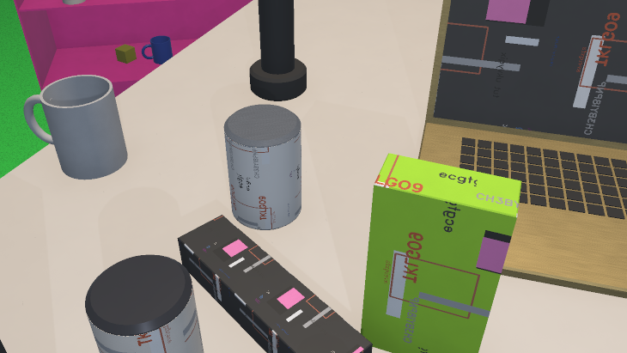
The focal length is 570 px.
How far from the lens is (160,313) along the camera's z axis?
0.346 metres

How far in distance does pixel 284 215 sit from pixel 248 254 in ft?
0.270

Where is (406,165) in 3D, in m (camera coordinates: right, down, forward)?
(0.064, -0.008, 0.392)

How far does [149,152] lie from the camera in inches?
27.30

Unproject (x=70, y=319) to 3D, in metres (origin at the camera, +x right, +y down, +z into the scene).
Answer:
(-0.209, 0.122, 0.494)

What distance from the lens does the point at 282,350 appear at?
0.441 m

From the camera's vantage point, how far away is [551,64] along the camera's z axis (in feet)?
2.169

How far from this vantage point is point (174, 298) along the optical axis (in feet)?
1.166

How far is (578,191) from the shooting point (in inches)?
24.45

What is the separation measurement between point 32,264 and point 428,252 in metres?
0.379

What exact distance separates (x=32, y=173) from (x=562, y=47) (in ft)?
2.055

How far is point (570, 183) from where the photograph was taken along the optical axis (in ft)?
2.068

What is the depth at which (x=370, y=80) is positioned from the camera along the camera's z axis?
0.848 metres

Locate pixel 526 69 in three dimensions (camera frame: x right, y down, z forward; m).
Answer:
(0.252, -0.126, 0.671)

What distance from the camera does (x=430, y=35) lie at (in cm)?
98.1

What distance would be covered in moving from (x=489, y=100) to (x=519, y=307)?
284 mm
